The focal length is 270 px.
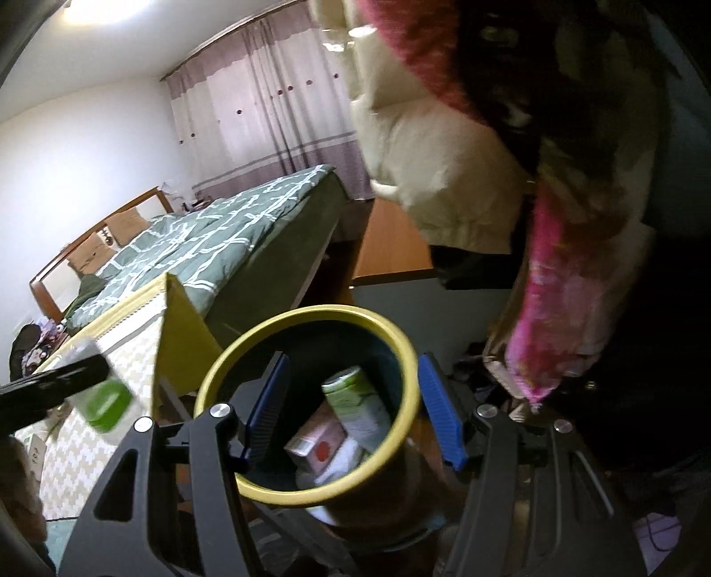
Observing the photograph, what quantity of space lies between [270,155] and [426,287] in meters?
2.875

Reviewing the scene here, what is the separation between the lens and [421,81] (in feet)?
0.357

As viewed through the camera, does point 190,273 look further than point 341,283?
No

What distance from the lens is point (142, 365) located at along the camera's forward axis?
0.245 m

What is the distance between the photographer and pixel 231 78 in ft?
7.181

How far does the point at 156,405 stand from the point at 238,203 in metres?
1.812

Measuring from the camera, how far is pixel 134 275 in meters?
1.214

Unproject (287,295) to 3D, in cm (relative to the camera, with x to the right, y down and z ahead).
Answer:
(-28.1, 2.2, 114.9)

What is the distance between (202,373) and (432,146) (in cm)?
66.5

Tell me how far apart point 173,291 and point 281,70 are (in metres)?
2.936

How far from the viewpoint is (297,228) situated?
1.330 m

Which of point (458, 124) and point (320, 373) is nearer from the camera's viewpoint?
point (458, 124)

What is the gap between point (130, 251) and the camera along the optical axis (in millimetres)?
1758

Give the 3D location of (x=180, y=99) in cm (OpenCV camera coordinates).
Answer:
(-221.8, -246.3, 232.7)

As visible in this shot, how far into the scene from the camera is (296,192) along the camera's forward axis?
1516mm

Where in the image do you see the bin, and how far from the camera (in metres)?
(306, 491), 0.155 metres

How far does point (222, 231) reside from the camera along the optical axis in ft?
3.980

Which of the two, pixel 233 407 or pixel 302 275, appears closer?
pixel 233 407
